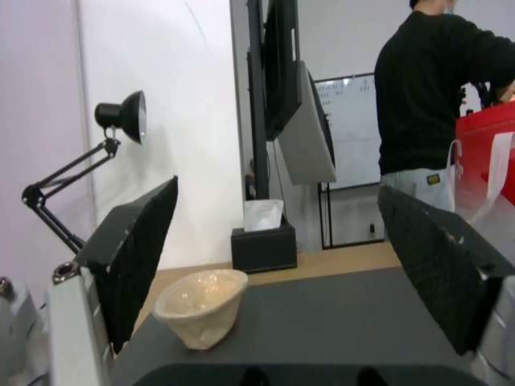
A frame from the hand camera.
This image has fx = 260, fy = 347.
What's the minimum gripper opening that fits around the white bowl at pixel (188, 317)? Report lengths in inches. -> 7.1
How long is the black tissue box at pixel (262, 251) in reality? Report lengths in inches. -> 7.6
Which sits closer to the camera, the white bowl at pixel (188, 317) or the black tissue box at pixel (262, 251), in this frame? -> white bowl
